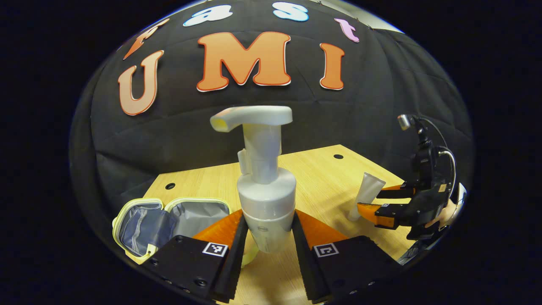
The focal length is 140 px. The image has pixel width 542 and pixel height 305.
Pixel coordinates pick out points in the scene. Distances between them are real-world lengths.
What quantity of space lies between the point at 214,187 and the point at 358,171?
65.0cm

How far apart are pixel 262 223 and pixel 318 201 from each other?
0.37m

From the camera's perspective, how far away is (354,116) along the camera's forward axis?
2.350ft

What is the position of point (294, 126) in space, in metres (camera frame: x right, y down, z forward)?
(0.122, -0.162, 0.646)

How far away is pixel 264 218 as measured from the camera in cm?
9.6

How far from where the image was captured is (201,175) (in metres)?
0.60

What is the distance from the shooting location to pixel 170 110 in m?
0.42

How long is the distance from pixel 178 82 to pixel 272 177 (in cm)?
56.2

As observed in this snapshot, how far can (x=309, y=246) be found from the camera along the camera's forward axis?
2.84 inches

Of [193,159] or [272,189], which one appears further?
[193,159]

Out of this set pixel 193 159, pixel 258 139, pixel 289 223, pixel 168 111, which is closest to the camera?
pixel 258 139

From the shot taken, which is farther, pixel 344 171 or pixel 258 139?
pixel 344 171

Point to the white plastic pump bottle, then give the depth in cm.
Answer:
[264, 186], 9.5 cm

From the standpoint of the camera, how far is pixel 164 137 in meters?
0.47

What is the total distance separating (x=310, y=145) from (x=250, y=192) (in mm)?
699

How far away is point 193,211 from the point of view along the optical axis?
1.140 feet

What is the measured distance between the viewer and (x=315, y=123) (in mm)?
667

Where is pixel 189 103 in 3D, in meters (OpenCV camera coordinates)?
(-0.320, -0.236, 0.434)
